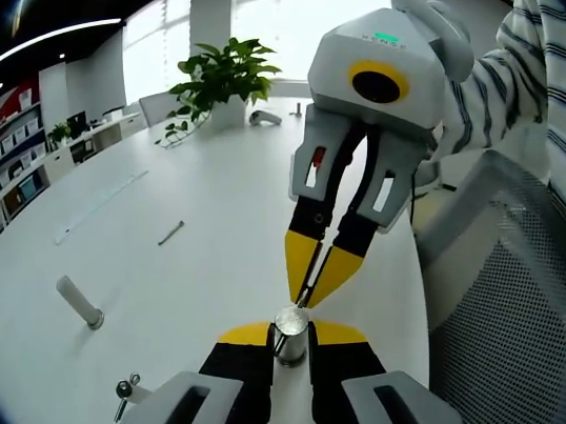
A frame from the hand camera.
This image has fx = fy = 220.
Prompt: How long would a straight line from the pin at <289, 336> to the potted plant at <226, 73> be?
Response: 786mm

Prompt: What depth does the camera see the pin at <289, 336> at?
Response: 109mm

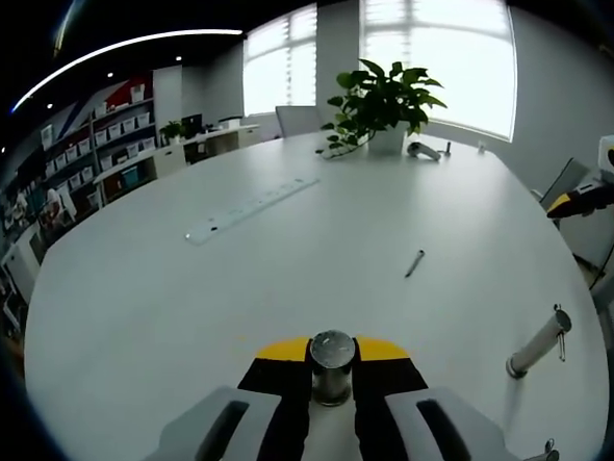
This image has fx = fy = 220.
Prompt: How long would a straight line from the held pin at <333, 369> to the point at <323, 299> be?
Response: 108mm

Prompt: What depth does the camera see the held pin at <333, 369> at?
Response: 80mm

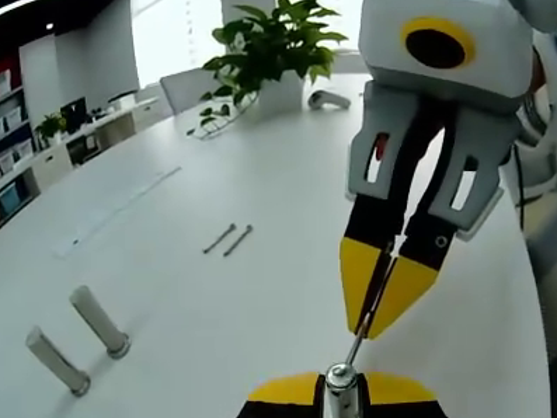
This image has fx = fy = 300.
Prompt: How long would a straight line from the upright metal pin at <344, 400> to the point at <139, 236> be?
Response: 340mm

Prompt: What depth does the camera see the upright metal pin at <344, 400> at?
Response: 110mm

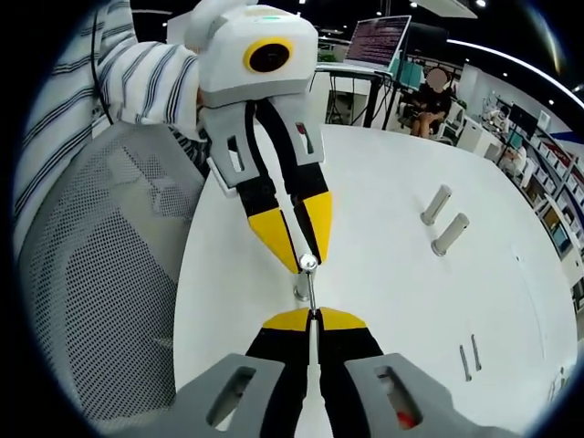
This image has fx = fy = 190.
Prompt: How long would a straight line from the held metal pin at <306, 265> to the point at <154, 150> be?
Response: 247mm

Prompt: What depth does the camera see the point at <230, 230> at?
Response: 219mm

